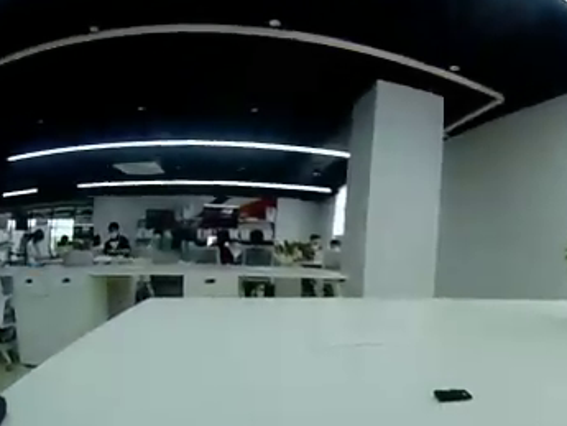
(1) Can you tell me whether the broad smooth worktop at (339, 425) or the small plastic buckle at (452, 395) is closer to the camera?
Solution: The broad smooth worktop
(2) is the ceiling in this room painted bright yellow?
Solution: No, the ceiling is dark, close to black.
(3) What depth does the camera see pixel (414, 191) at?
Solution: 11.1 ft
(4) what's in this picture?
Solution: An open-plan office with people at desks in the background, strip lights overhead, a square pillar, and a pale tabletop up front with one small dark item on it.
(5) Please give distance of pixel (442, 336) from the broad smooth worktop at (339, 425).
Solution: 1.3 ft
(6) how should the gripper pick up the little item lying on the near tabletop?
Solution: Come straight down with the jaws nearly closed and pinch it gently by its sides, since it's small and lies flat.
